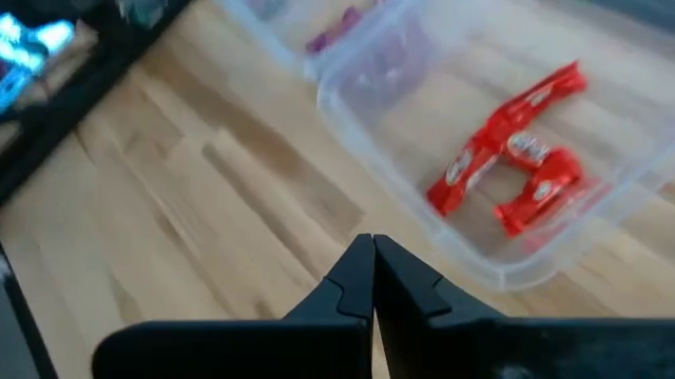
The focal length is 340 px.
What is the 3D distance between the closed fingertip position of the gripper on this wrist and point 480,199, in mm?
257

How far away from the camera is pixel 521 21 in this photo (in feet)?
1.219

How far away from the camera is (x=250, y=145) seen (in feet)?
1.419

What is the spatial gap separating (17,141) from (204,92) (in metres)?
0.340

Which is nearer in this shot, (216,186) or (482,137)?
(482,137)

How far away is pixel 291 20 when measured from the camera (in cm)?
46.6

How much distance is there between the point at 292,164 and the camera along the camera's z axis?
407 mm

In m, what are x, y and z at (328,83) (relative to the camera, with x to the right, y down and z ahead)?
(-0.019, -0.131, 0.424)

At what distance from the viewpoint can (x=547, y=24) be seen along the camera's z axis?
1.189 ft

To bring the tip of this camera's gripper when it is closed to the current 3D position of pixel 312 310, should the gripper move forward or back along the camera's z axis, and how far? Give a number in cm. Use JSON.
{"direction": "back", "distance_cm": 4.8}

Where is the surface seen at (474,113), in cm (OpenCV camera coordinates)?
(13.6, -8.0, 35.9)

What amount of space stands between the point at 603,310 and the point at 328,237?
254mm

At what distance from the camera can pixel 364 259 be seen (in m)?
0.085

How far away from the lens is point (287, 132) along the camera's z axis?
423 millimetres

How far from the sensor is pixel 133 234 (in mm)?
450

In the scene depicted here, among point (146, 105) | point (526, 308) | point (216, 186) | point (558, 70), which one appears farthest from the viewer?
point (146, 105)

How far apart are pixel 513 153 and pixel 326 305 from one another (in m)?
0.305

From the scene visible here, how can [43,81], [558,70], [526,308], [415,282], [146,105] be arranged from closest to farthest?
[415,282], [526,308], [558,70], [146,105], [43,81]

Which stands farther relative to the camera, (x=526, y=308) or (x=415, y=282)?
(x=526, y=308)

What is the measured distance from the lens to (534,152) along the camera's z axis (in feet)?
1.025

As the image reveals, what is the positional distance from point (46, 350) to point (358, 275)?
566mm

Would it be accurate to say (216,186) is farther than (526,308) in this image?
Yes

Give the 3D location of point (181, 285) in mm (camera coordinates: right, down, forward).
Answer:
(-194, 115, 407)

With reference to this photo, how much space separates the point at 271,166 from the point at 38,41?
19.73 inches

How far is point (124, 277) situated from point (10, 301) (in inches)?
8.02

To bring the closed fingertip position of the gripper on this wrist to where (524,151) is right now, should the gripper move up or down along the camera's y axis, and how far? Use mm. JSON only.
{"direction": "up", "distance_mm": 54}

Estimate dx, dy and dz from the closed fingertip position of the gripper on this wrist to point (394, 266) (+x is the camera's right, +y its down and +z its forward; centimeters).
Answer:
(0.1, 0.0, -2.9)
